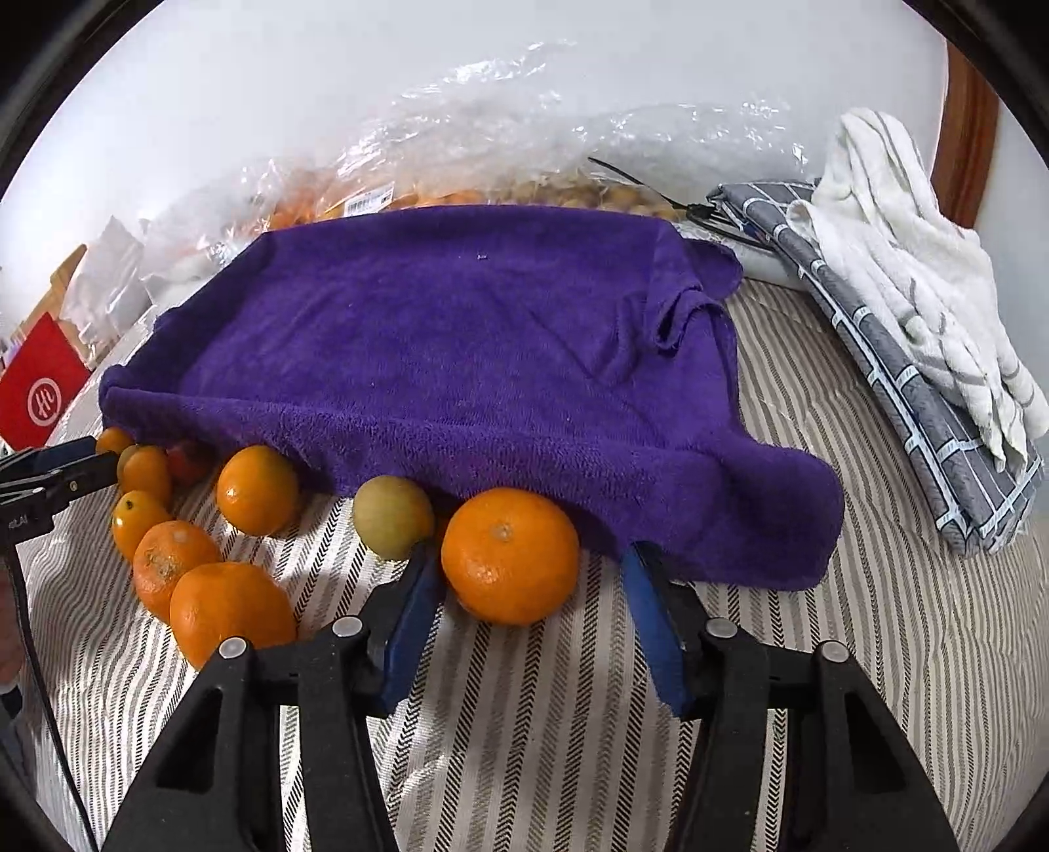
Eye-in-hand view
Operator: Would you mind estimating how wide the larger orange at (511, 548) is?
Robot: It measures about 37 millimetres.
Operator: Measure the straight-line distance from the larger orange at (511, 548) to the plastic bag at (486, 134).
Robot: Approximately 355 millimetres.
Operator: Check which of the plastic bag at (486, 134) and the larger orange at (511, 548) is farther from the camera.
Robot: Probably the plastic bag.
